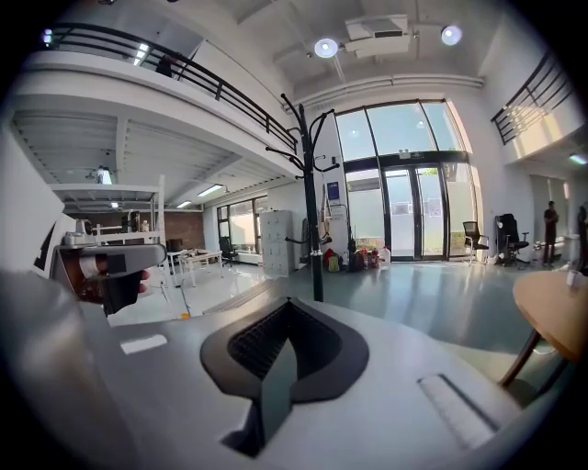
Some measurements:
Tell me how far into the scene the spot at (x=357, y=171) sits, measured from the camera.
128.0 inches
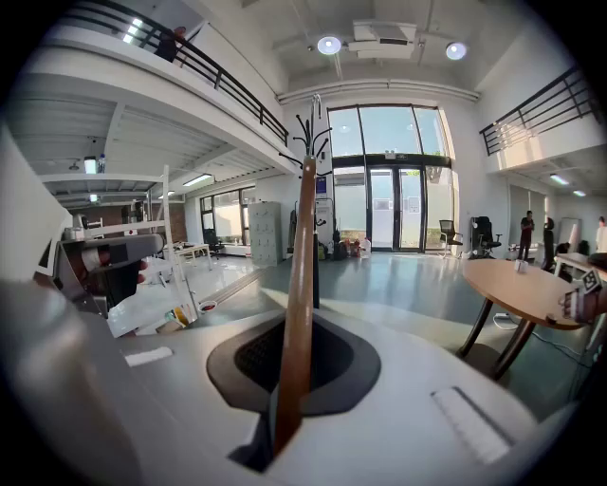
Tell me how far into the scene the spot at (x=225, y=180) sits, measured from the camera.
178.7 inches
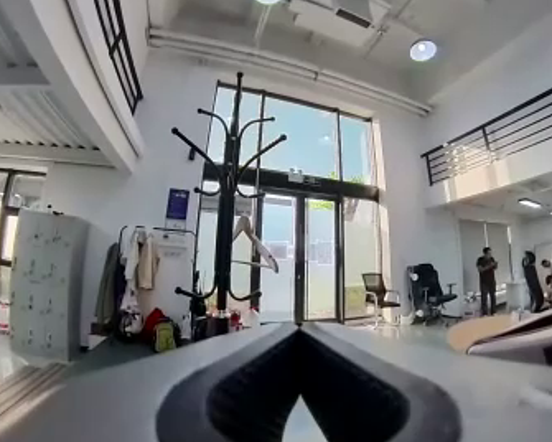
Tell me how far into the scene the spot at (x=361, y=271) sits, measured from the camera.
177.6 inches
